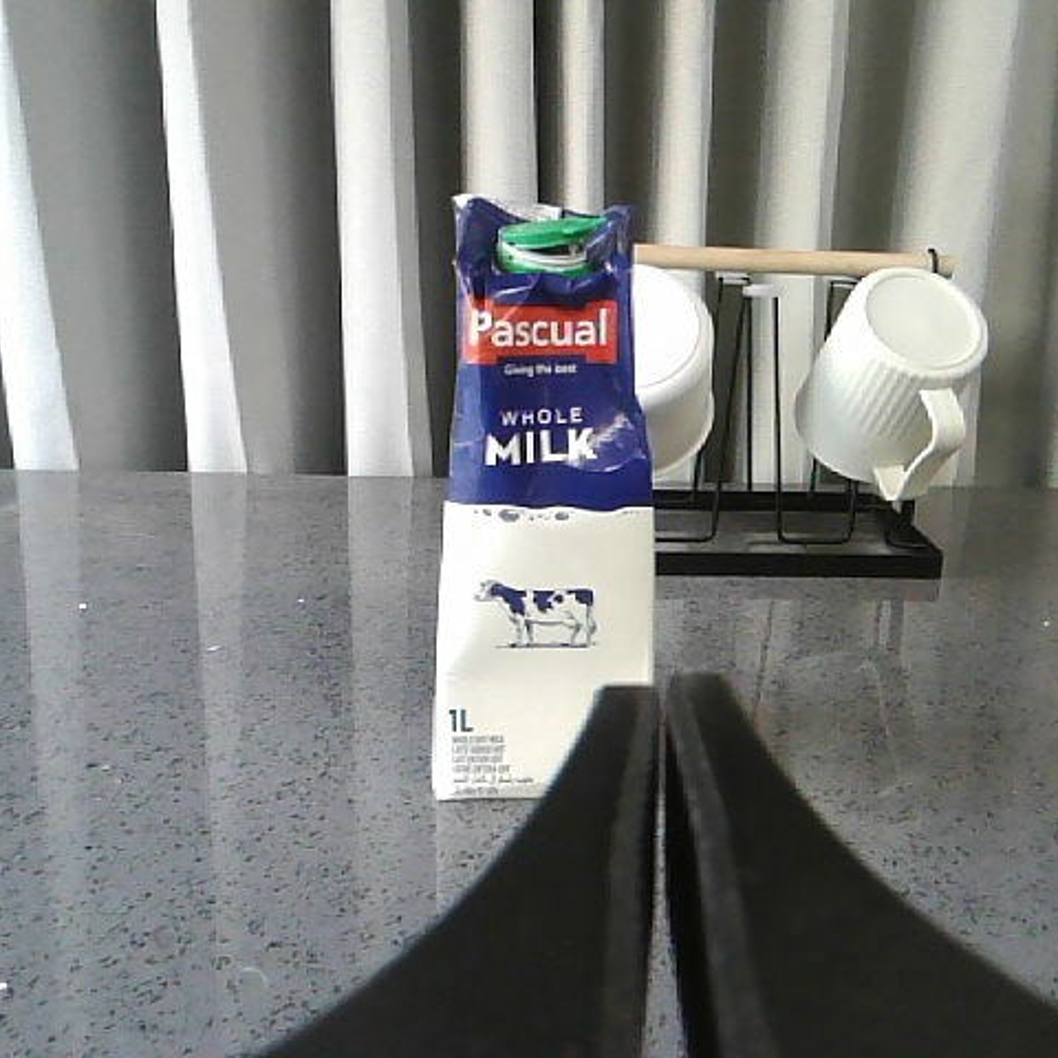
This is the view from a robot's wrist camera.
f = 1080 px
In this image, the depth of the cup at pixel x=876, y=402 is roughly 56.5 centimeters.
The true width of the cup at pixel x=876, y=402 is 8.3 centimeters.
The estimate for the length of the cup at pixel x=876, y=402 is 12.0 centimeters.
